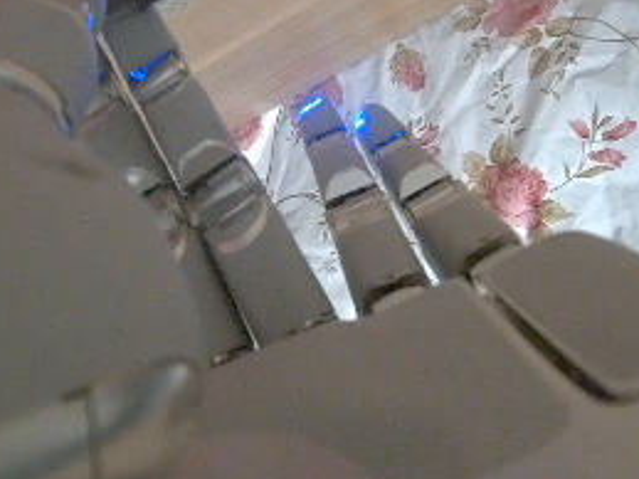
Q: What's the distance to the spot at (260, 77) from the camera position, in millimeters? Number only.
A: 479
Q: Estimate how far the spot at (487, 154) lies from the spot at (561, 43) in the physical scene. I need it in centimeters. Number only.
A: 10.5
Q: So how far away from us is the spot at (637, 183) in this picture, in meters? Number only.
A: 0.449
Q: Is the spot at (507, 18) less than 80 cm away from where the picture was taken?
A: Yes
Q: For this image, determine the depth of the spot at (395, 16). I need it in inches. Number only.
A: 18.4
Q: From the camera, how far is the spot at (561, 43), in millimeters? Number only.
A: 471
